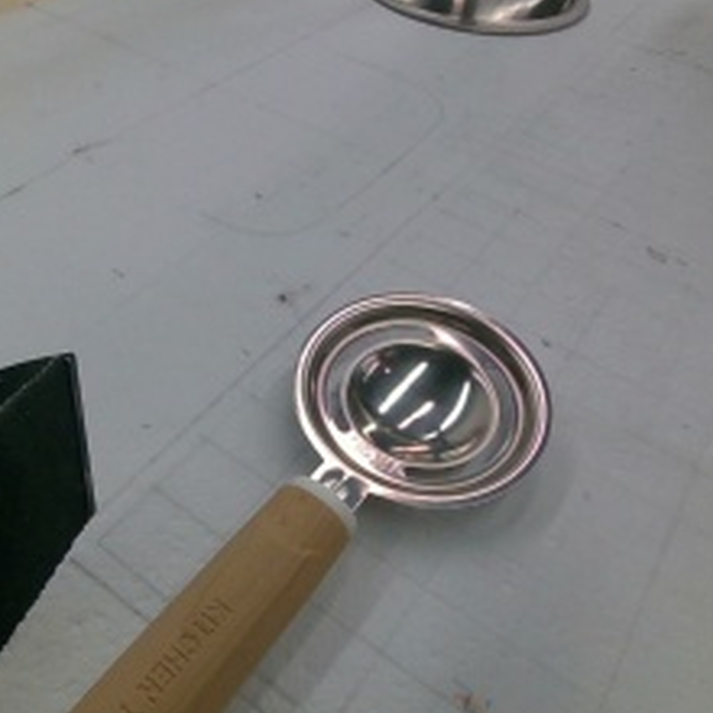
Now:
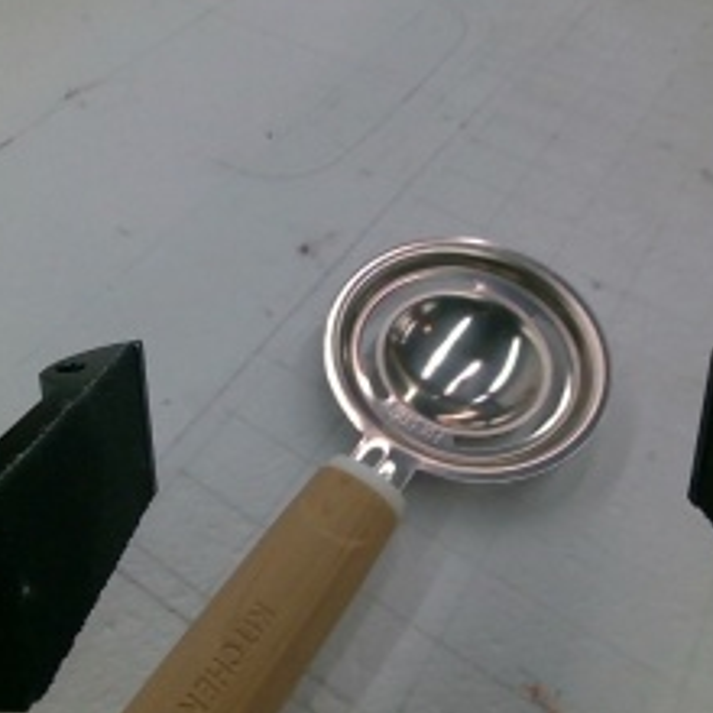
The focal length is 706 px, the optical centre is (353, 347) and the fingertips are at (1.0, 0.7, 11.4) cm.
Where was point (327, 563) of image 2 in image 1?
[282, 568]
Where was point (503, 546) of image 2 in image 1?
[446, 569]
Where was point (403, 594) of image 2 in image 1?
[351, 608]
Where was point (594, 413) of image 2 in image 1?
[535, 452]
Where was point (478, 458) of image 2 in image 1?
[426, 487]
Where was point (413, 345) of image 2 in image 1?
[373, 384]
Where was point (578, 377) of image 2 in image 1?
[522, 421]
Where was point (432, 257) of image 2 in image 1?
[397, 309]
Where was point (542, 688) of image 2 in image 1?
[474, 698]
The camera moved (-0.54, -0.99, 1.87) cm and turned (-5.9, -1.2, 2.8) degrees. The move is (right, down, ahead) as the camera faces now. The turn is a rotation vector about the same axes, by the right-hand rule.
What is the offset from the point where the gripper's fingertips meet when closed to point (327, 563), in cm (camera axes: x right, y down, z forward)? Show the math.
Same point in image 1: (282, 568)
Lens distortion: small
Without the rotation = (282, 568) rotated by (5.9, 1.2, -2.8) degrees = (307, 493)
Parallax in y = 493 - 563 = -70 px
Pixels from centre = 493 - 347 = 146 px
Depth = (focal length * move down - pixels from centre * move ahead) / parallax = (706 * (-0.99) - 146 * 1.87) / (-70) = (-698.94 - 273.02) / (-70) = -971.96 / (-70) = 13.9 cm
Right of the camera = (x - centre x) * depth / focal length = (327 - 353) * 13.9 / 706 = -0.5 cm
Down from the camera = (y - centre y) * depth / focal length = (563 - 347) * 13.9 / 706 = 4.3 cm
From the fingertips = (right, down, depth) - fingertips = (-0.5, 4.3, 13.9) - (1.0, 0.7, 11.4) = (-1.5, 3.6, 2.5) cm
Is that point where the fingertips would close? no
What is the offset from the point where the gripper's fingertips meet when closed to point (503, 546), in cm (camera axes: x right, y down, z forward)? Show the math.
Same point in image 1: (446, 569)
Lens distortion: small
Without the rotation = (446, 569) rotated by (5.9, 1.2, -2.8) degrees = (467, 487)
Parallax in y = 487 - 546 = -59 px
Pixels from centre = 487 - 347 = 140 px
Depth = (focal length * move down - pixels from centre * move ahead) / parallax = (706 * (-0.99) - 140 * 1.87) / (-59) = (-698.94 - 261.8) / (-59) = -960.74 / (-59) = 16.3 cm
Right of the camera = (x - centre x) * depth / focal length = (503 - 353) * 16.3 / 706 = 3.5 cm
Down from the camera = (y - centre y) * depth / focal length = (546 - 347) * 16.3 / 706 = 4.6 cm
From the fingertips = (right, down, depth) - fingertips = (3.5, 4.6, 16.3) - (1.0, 0.7, 11.4) = (2.5, 3.9, 4.9) cm
Is that point where the fingertips would close? no
